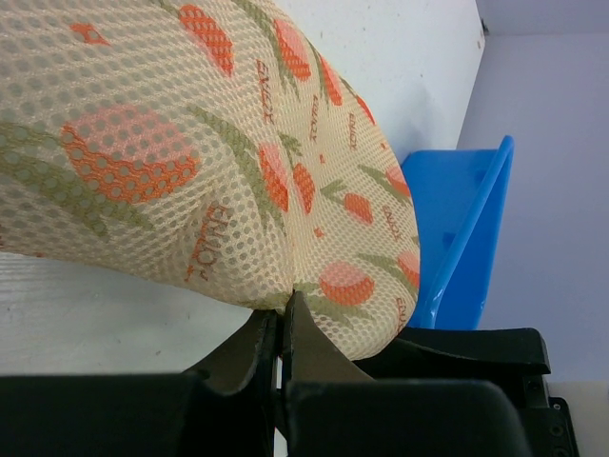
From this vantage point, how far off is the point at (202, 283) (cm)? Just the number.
11.6

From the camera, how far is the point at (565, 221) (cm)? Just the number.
68.0

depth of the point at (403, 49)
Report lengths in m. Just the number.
0.431

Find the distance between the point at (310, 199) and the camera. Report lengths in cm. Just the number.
17.8

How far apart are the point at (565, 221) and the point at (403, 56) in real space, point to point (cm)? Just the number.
47.5

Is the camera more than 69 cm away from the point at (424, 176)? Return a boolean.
false

